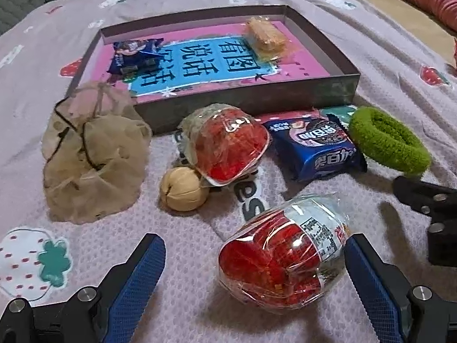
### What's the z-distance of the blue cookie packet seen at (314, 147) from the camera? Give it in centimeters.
18.6 cm

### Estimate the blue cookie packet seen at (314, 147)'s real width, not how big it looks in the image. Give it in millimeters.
57 mm

